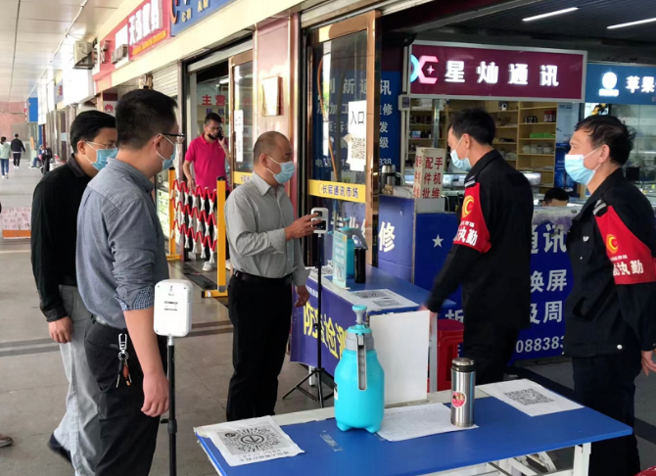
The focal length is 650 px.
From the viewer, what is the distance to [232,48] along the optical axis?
6.13 meters

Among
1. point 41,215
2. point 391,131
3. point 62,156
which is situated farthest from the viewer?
point 62,156

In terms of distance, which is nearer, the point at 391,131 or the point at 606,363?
the point at 606,363

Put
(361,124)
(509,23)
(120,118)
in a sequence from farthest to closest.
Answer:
1. (509,23)
2. (361,124)
3. (120,118)

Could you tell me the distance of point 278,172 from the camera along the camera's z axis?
3.00 meters

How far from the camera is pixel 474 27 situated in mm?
7781

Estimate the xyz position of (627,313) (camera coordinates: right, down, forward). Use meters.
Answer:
(0.98, 0.25, 2.13)

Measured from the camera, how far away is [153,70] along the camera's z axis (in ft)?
28.4

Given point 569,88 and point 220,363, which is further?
point 569,88

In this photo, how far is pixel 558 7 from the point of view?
6590 mm

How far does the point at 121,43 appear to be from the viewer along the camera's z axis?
1006cm

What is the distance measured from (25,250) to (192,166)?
328 centimetres

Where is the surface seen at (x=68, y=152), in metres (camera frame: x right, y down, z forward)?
(-7.81, -2.57, 19.48)

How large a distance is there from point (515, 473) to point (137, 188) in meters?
1.55

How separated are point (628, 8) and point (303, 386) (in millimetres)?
5432

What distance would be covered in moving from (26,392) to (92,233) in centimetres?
245

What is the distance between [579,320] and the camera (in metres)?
2.27

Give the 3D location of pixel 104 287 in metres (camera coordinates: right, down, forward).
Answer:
(-0.65, 0.14, 1.88)

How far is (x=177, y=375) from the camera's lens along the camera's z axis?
4102mm

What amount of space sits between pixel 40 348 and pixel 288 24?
9.58 feet

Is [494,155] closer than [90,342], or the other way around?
[90,342]

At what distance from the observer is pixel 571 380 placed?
4.04 meters

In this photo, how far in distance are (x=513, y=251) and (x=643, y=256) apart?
22.0 inches
